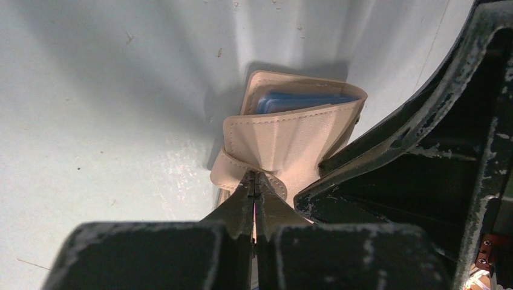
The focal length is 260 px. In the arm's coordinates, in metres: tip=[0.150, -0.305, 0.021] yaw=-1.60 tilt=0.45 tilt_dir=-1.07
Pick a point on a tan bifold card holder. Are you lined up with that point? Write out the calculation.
Tan bifold card holder: pixel (278, 143)
Going straight down, the gripper lands at: (246, 162)
Offset right in the picture ~ 0.013 m
Offset up in the picture ~ 0.020 m
Picture right, in the arm's axes = (cos(yaw), sin(yaw)) = (cos(-1.60), sin(-1.60)) = (-0.029, -1.000)
Picture up, in the arm's axes = (-sin(yaw), cos(yaw)) = (1.000, -0.029)
Move = offset right * picture right + offset up * picture up = 0.013 * (-0.029, -1.000) + 0.020 * (1.000, -0.029) = (0.020, -0.014) m
New position = tip + move = (0.150, -0.305) + (0.020, -0.014) = (0.170, -0.319) m
Length of the move = sqrt(0.020**2 + (-0.014)**2) = 0.024 m
Lined up (within 0.02 m)? 0.024 >= 0.02, so no
